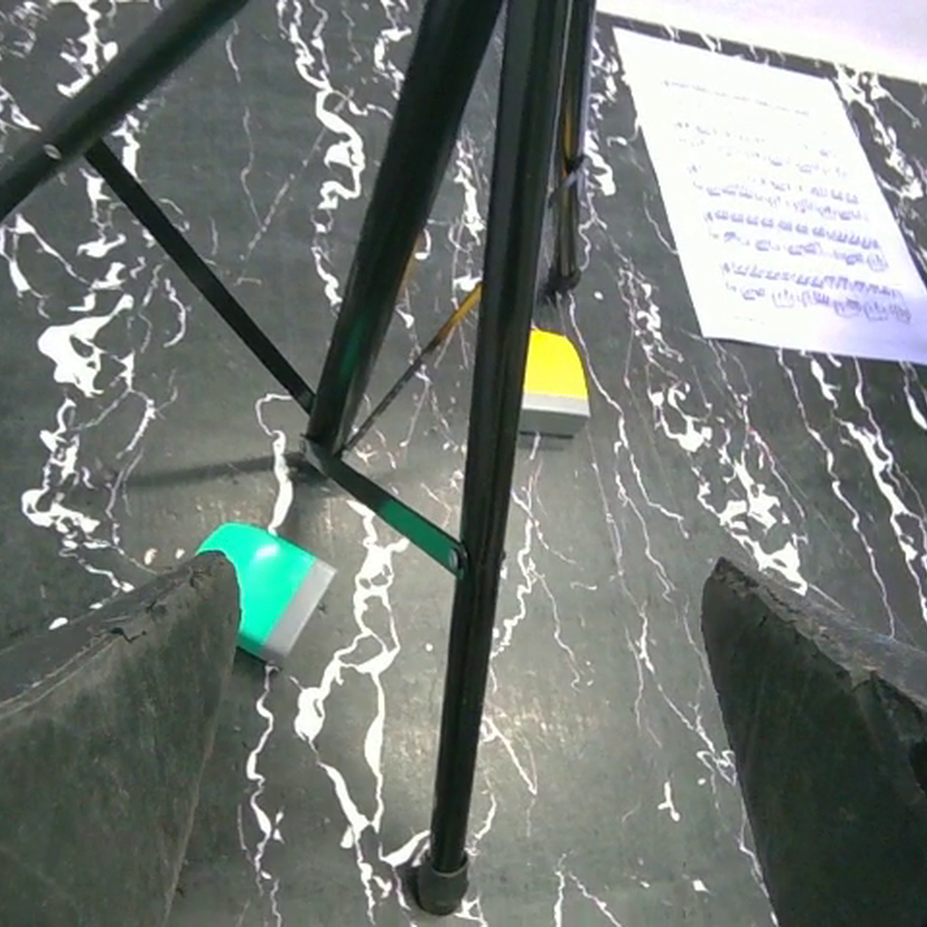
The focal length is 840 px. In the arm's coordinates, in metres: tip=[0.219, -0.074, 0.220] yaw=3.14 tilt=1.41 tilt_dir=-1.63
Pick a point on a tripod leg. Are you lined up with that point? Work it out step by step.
Tripod leg: pixel (136, 68)
Spot straight below the gripper: (299, 774)
Gap right in the picture: about -0.087 m
Gap up in the picture: about 0.155 m
Picture right, in the arm's axes = (cos(yaw), sin(yaw)) = (cos(3.14), sin(3.14)) = (-1.000, 0.002)
Picture up, in the arm's axes = (-sin(yaw), cos(yaw)) = (-0.002, -1.000)
Move = gap right * picture right + gap up * picture up = -0.087 * (-1.000, 0.002) + 0.155 * (-0.002, -1.000) = (0.087, -0.155) m
New position = tip + move = (0.219, -0.074) + (0.087, -0.155) = (0.306, -0.229) m
Distance to move = sqrt(0.087^2 + (-0.155)^2) = 0.178 m
Lined up (within 0.02 m)? 0.178 >= 0.02, so no
